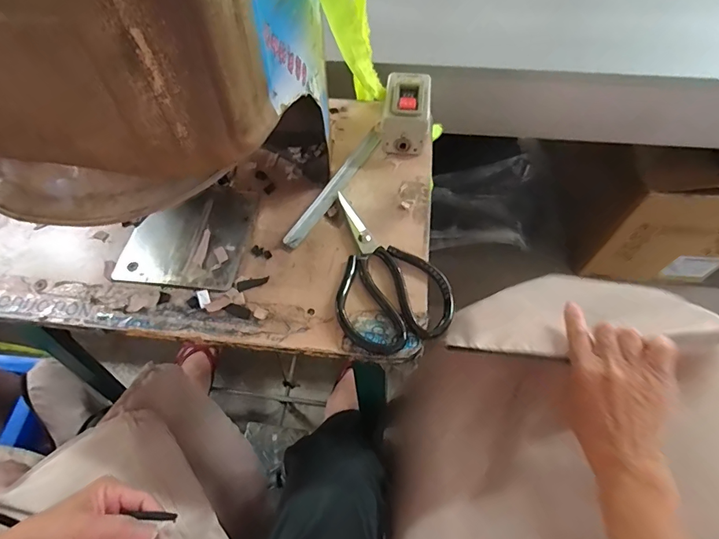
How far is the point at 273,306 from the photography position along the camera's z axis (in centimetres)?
41.1

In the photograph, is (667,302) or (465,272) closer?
(667,302)

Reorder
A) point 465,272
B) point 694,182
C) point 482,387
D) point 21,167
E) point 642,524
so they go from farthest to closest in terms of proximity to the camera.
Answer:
point 465,272 > point 694,182 > point 482,387 > point 642,524 > point 21,167

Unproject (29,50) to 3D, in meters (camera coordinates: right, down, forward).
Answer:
(-0.144, -0.095, 0.184)

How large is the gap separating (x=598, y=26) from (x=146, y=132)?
2.658 ft

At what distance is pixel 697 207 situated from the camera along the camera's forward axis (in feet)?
2.66

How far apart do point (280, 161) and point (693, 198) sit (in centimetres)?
74.9

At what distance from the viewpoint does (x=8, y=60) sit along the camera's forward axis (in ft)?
0.62

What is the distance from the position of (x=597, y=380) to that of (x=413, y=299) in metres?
0.17

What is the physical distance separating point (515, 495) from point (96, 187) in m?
0.45

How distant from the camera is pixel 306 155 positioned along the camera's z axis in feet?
1.66

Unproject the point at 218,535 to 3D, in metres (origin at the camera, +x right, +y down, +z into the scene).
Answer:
(-0.156, 0.294, 0.474)

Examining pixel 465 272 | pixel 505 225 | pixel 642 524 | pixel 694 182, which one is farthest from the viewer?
pixel 465 272

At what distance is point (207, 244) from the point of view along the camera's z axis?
442 mm

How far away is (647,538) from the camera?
1.077ft

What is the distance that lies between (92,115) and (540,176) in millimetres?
1150

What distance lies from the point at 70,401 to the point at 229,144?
0.59m

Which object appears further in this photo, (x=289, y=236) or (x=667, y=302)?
(x=667, y=302)

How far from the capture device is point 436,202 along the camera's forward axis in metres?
0.97

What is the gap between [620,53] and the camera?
0.72m

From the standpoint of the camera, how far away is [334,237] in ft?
1.48

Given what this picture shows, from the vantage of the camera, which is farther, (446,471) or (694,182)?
(694,182)

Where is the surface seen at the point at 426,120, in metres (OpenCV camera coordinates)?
(0.071, -0.162, 0.470)
